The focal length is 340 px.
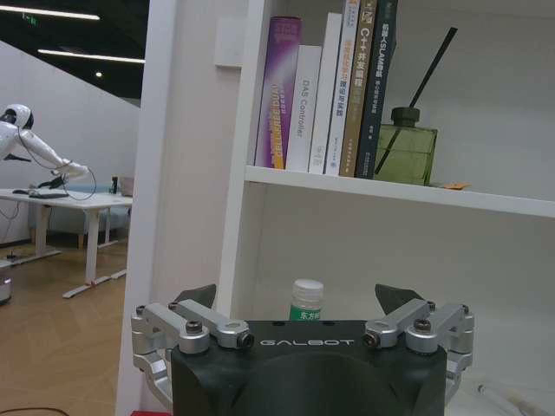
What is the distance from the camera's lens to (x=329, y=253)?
2.140ft

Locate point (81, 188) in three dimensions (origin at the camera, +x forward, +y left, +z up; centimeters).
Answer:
(355.3, 205.1, 25.4)

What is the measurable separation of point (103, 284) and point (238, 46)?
9.514ft

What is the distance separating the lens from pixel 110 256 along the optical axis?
381.9 cm

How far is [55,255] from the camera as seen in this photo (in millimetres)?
3631

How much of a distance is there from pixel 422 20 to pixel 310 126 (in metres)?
0.344

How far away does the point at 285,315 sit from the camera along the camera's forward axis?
2.186ft

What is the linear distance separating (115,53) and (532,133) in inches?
253.11

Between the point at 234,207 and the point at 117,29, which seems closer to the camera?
the point at 234,207

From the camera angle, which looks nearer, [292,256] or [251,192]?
[251,192]

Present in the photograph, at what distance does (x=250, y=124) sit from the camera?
408 mm

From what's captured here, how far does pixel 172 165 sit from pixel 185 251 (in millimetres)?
172

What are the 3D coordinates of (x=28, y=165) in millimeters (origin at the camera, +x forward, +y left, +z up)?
(3431, 2529, 483)

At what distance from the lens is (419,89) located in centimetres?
51.2

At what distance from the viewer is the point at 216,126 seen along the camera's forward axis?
25.82 inches

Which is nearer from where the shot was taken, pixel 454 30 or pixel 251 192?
pixel 251 192

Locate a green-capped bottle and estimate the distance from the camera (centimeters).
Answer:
[306, 299], 43.9 centimeters

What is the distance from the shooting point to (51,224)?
12.431 ft
